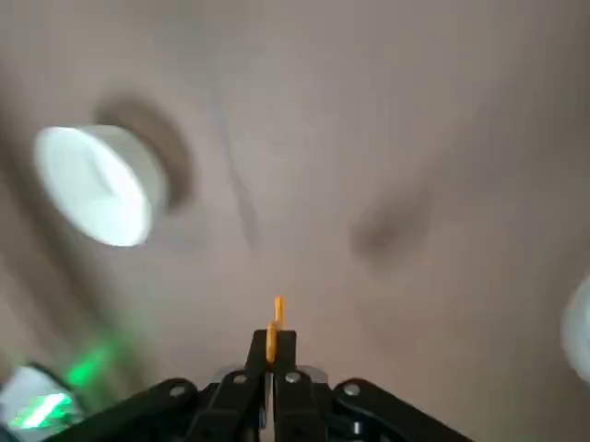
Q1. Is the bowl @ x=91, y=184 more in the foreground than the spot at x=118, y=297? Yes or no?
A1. Yes.

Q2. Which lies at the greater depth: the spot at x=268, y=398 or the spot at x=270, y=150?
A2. Farther: the spot at x=270, y=150

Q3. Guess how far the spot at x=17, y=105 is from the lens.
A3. It's 14.4 inches away.

